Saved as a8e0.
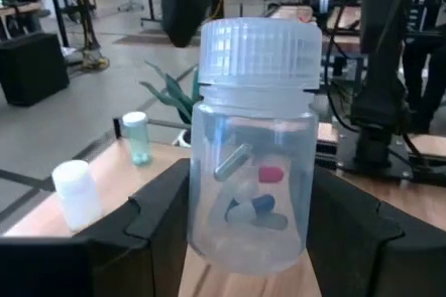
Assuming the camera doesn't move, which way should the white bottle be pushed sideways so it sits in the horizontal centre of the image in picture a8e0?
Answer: right
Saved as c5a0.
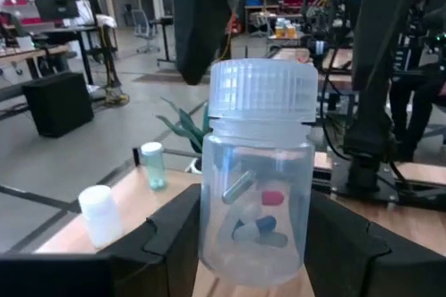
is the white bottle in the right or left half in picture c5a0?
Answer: left
